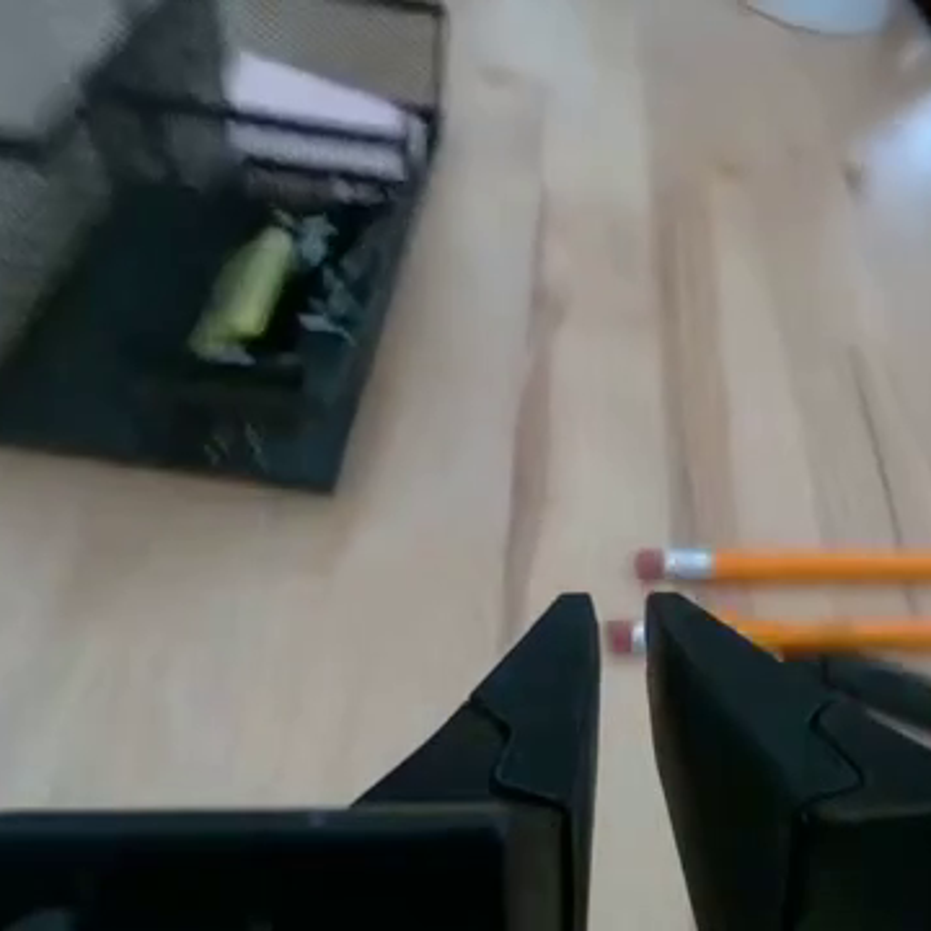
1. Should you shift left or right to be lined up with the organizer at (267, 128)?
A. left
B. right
A. left
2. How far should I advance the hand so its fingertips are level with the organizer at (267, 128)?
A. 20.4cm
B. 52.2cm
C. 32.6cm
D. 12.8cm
A. 20.4cm
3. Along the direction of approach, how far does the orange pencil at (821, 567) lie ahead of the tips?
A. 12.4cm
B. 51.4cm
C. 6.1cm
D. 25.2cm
A. 12.4cm
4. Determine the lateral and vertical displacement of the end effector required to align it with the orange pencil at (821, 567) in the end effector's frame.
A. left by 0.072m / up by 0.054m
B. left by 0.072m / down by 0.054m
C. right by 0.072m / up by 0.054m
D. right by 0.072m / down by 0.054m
D. right by 0.072m / down by 0.054m
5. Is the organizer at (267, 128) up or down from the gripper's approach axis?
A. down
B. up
B. up
